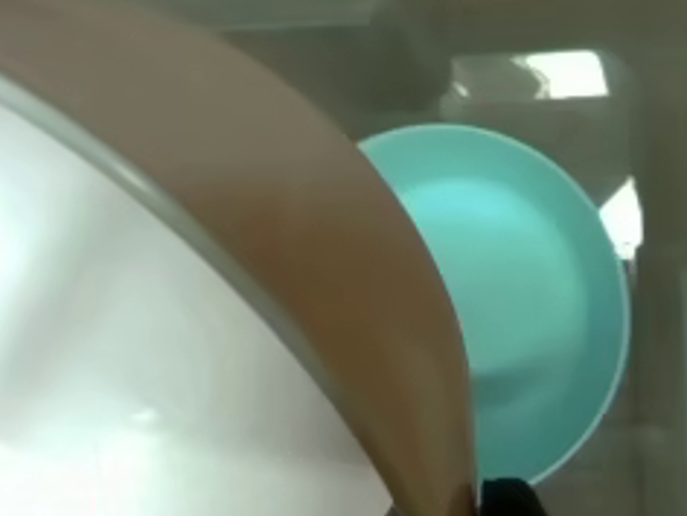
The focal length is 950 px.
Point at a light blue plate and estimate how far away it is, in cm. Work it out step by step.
Pixel: (505, 211)
Endpoints: (463, 126), (578, 446)
Size in pixels = √((578 - 463)² + (446 - 126)²) = 340 px
Physical size ≈ 10.8 cm
Depth = focal length · physical size / size in pixels = 950 · 10.8 / 340 = 30.2 cm
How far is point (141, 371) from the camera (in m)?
0.130
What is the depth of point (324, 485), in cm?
12.5
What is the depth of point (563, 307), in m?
0.320
